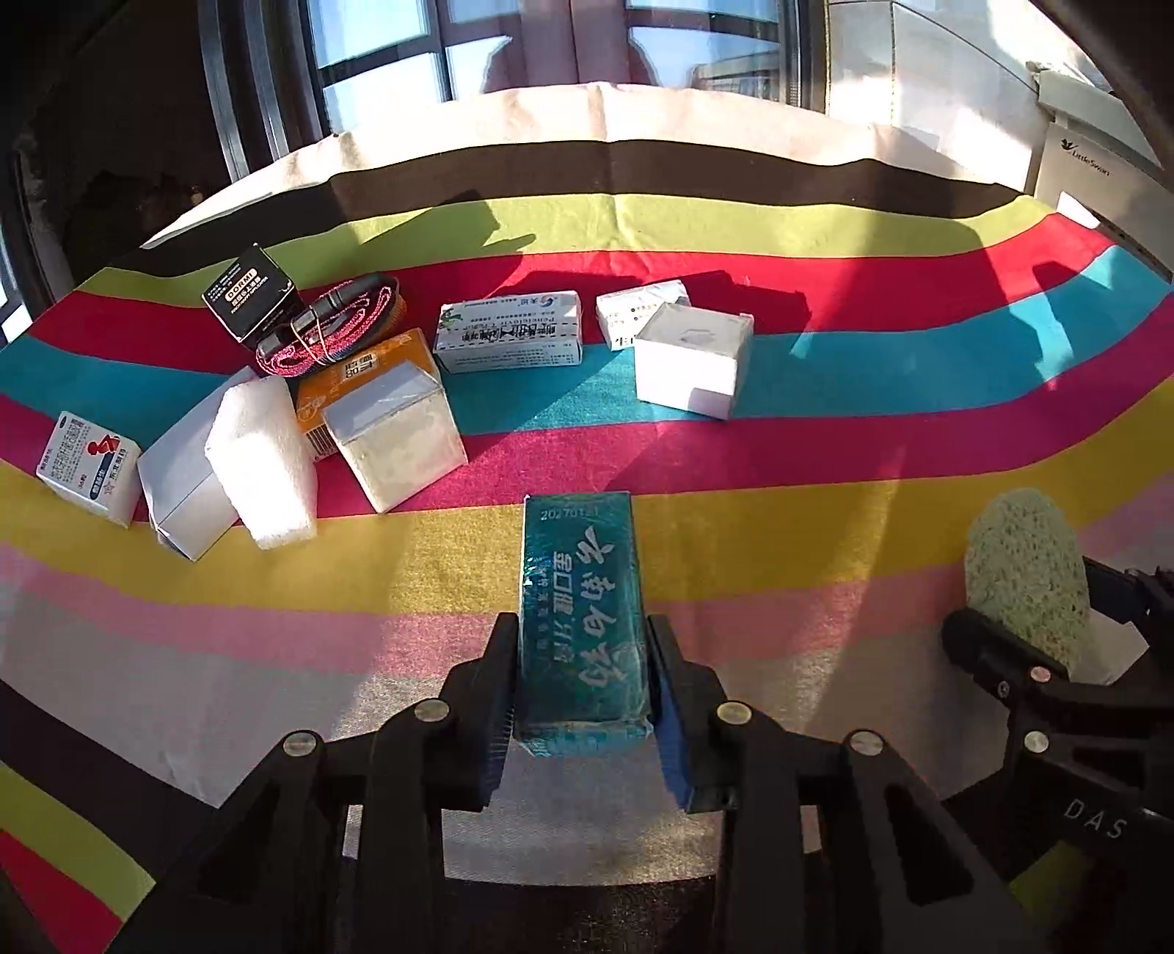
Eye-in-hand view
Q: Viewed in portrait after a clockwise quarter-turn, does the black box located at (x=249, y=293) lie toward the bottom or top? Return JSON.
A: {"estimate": "top"}
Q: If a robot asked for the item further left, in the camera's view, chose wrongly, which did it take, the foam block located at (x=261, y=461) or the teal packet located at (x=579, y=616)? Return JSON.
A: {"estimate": "the teal packet"}
